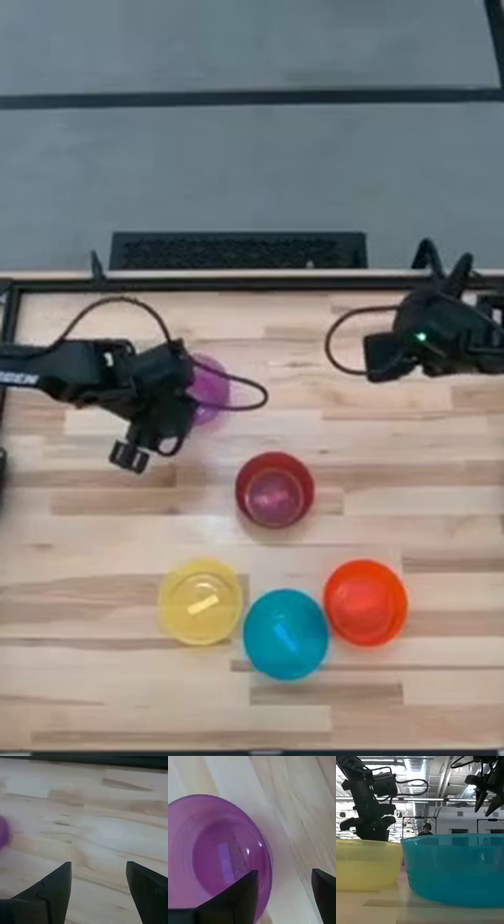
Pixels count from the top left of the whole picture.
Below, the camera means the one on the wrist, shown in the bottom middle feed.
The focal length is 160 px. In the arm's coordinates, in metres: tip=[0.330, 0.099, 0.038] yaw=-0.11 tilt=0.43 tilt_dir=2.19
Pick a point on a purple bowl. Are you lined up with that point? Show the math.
Purple bowl: at (205, 854)
Where the gripper would land: (293, 867)
Gap right in the picture: about -0.094 m
Gap up in the picture: about 0.010 m
Picture right, in the arm's axes = (cos(yaw), sin(yaw)) = (cos(-0.11), sin(-0.11)) = (0.994, -0.110)
Picture up, in the arm's axes = (-sin(yaw), cos(yaw)) = (0.110, 0.994)
Move = gap right * picture right + gap up * picture up = -0.094 * (0.994, -0.110) + 0.010 * (0.110, 0.994) = (-0.092, 0.020) m
Target = tip + move = (0.330, 0.099) + (-0.092, 0.020) = (0.238, 0.119) m
Length of the move = sqrt((-0.092)^2 + 0.020^2) = 0.094 m
Lined up (within 0.02 m)? 0.094 >= 0.02, so no
